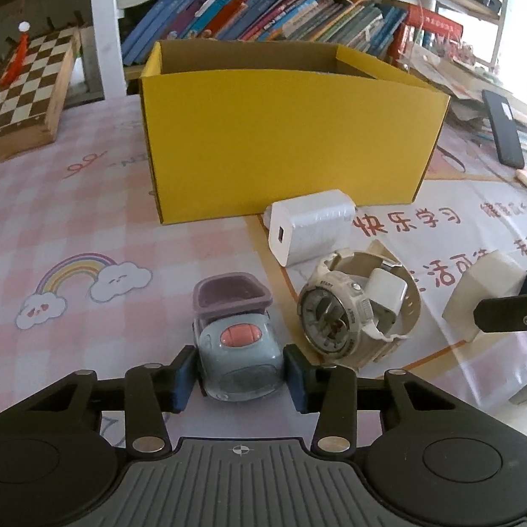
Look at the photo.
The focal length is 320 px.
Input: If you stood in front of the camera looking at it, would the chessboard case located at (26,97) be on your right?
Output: yes
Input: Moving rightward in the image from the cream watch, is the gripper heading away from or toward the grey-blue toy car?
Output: away from
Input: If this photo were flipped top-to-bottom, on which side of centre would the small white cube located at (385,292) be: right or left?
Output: right
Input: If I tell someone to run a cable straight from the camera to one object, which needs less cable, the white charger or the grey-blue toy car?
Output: the grey-blue toy car
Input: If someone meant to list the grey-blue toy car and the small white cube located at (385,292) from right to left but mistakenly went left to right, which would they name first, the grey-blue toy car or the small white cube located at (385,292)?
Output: the grey-blue toy car
